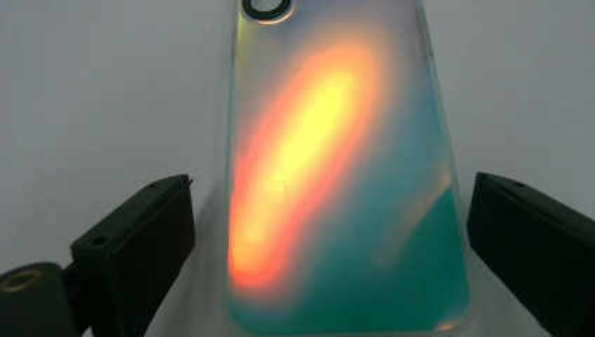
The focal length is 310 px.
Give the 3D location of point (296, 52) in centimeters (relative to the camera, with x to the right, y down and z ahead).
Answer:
(0.0, -4.6, 12.1)

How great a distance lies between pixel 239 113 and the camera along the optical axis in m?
0.115

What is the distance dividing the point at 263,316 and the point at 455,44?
12.2cm

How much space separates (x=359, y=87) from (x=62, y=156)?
11.6cm

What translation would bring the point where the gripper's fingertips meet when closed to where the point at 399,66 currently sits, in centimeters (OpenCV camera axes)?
(3.0, -4.7, 0.5)

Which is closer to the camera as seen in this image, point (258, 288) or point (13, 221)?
point (258, 288)

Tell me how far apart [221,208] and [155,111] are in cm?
4.8

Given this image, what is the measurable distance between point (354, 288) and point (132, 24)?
0.137 metres

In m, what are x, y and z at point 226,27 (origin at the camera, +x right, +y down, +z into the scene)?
(-0.030, -0.060, 0.128)

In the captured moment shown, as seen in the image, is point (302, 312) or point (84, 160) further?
point (84, 160)

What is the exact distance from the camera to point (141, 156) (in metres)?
0.113

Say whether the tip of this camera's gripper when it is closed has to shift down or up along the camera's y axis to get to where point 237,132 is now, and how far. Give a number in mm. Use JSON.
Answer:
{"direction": "up", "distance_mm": 21}

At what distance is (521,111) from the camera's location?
4.38 inches

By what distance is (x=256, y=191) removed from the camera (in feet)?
0.352

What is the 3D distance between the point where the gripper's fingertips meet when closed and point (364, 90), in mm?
40

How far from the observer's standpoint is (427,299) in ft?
0.294

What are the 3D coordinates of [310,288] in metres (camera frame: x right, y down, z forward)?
(0.004, 0.035, 0.088)

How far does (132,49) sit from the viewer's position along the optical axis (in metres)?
0.127

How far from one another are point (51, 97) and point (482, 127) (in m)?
0.168

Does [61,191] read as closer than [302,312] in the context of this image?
No

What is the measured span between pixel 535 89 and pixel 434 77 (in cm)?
3.7

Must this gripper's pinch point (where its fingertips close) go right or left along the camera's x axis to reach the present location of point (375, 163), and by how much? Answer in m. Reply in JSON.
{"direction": "right", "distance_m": 0.018}

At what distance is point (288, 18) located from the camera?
0.412ft

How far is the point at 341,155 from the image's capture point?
4.32 inches

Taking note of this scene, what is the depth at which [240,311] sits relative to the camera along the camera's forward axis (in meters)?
0.085
